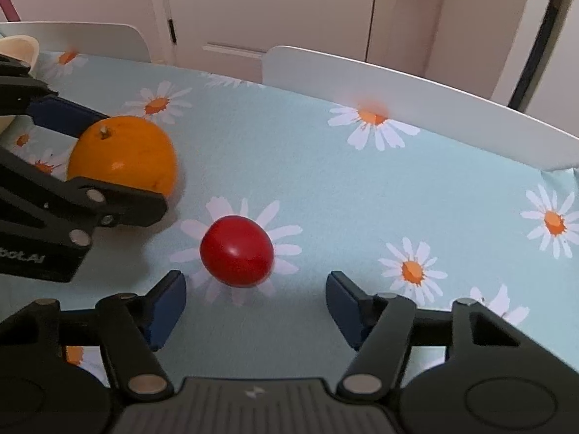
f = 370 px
Would panning the wrist camera slightly right bring the orange @ (121, 150) nearer the image centre?
No.

Which word wrongly describes where the orange @ (121, 150) is relative to the small red tomato @ (236, 249), left or right?
Right.

